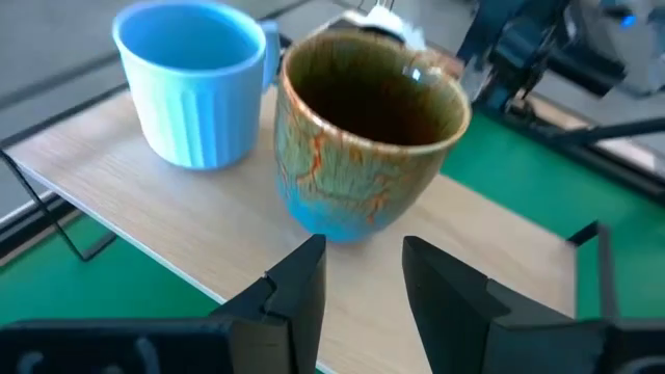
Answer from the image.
The distance between the lens and the spot at pixel (345, 204) is 17.3 cm.
Of the spot at pixel (194, 51) and the brown mug at (364, 161), the one farther from the camera is the spot at pixel (194, 51).
The scene depth at the spot at pixel (243, 85) is 20.5 cm.
The distance from the camera to the spot at pixel (136, 166) comes out to 24.4 cm.
The camera sees the spot at pixel (145, 154) at a depth of 25.4 cm.
Measured point to point, the spot at pixel (247, 304) and the brown mug at (364, 161) are 9.8 cm apart.
